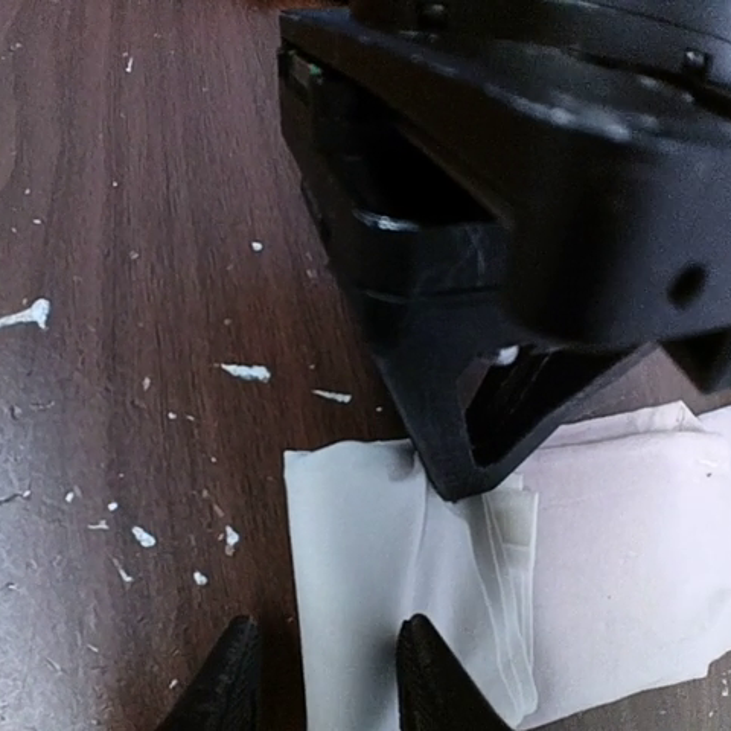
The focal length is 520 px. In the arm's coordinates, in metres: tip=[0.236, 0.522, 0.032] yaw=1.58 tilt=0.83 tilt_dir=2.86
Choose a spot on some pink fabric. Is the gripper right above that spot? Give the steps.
Pink fabric: pixel (651, 549)
Spot straight below the gripper: (311, 631)
Error right in the image ≈ 0.113 m
Error up in the image ≈ 0.010 m
Image right, in the arm's axes = (cos(yaw), sin(yaw)) = (cos(1.58), sin(1.58)) = (-0.009, 1.000)
Image up, in the arm's axes = (-sin(yaw), cos(yaw)) = (-1.000, -0.009)
Move = error right × image right + error up × image up = 0.113 × (-0.009, 1.000) + 0.010 × (-1.000, -0.009) = (-0.011, 0.113) m
New position = tip + move = (0.236, 0.522) + (-0.011, 0.113) = (0.225, 0.635) m
Length of the move = √((-0.011)² + 0.113²) = 0.114 m
Lined up (within 0.02 m)? 0.114 ≥ 0.02, so no
